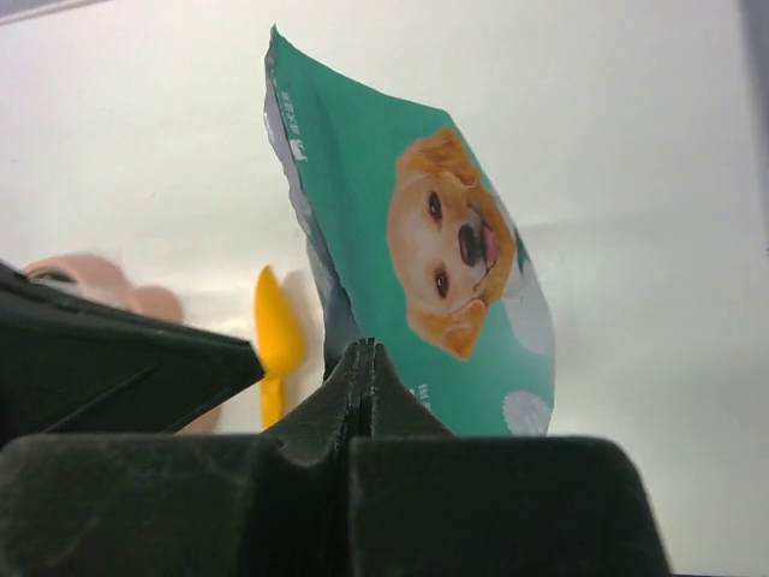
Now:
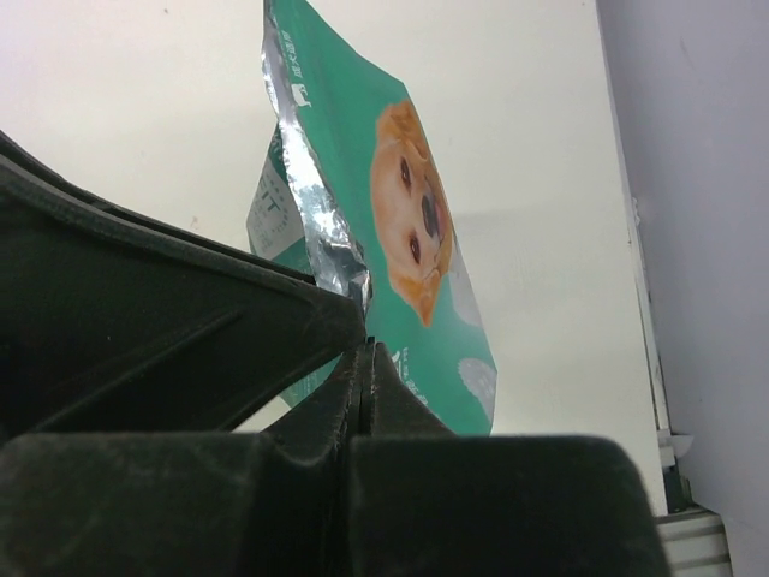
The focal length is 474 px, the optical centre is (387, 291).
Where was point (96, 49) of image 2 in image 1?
[215, 85]
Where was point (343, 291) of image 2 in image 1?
moved
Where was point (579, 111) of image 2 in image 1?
[702, 97]
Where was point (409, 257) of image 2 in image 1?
[432, 293]
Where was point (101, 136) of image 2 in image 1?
[218, 161]
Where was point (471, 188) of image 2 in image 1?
[566, 193]
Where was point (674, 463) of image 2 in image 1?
out of view
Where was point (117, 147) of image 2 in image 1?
[230, 170]
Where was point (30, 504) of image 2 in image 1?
on the gripper
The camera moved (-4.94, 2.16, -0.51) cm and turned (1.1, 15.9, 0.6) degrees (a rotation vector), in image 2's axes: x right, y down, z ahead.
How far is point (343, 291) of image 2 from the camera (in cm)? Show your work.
Same point in image 1: it moved, so can't triangulate
Depth by eye ≈ 13.9 cm
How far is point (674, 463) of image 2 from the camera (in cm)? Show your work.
Same point in image 1: out of view, so can't triangulate
Depth by eye ≈ 53.0 cm
